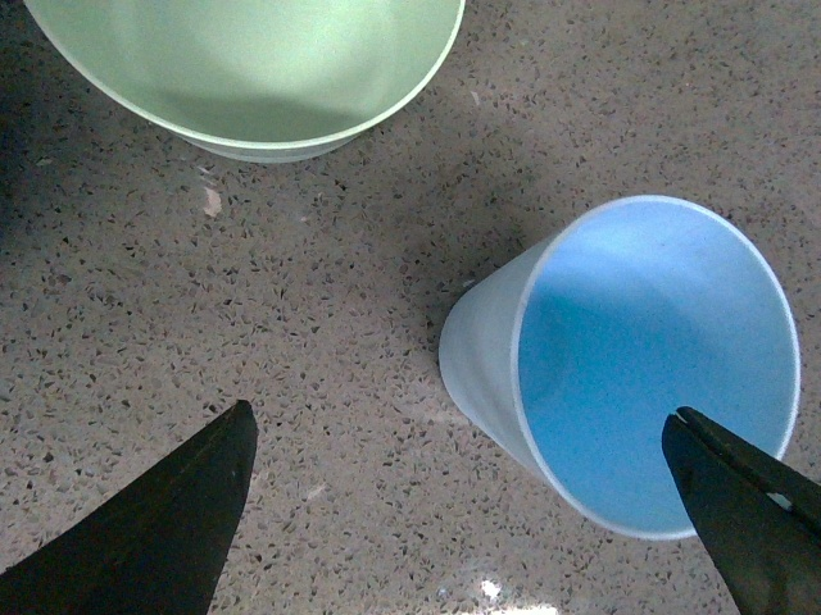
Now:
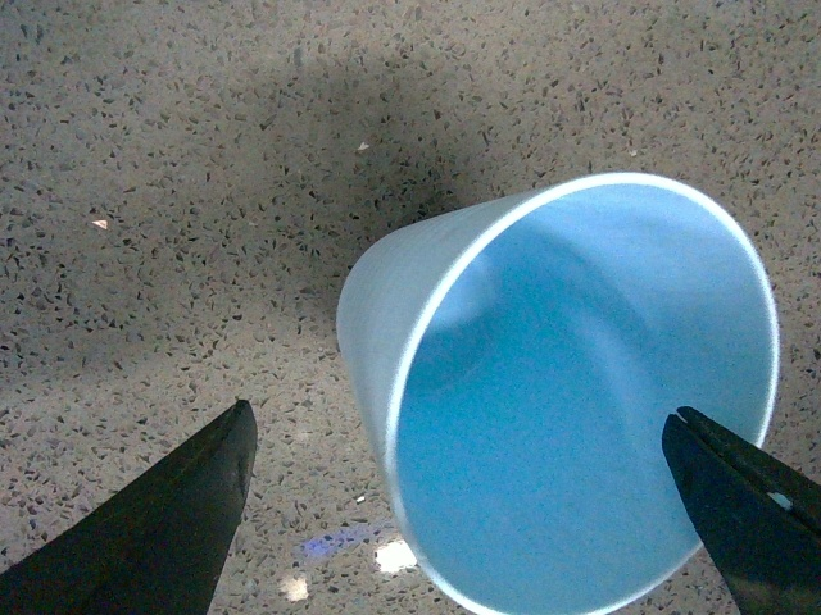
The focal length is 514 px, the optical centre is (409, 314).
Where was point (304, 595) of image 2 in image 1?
out of view
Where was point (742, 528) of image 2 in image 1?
on the gripper
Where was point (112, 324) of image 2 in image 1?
[530, 533]
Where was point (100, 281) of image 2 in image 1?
[529, 497]
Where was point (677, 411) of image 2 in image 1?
on the gripper
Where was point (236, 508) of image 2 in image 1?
on the gripper
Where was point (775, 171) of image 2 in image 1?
out of view
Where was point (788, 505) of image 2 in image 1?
on the gripper
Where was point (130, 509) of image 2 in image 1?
on the gripper
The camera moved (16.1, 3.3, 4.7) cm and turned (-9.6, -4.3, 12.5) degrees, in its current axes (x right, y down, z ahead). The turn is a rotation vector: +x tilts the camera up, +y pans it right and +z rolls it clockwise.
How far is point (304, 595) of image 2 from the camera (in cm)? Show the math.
In image 1: out of view, so can't triangulate
Depth ≈ 16.3 cm
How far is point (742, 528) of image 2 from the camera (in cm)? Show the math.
In image 1: it moves with the camera, so can't triangulate
Depth ≈ 8.1 cm
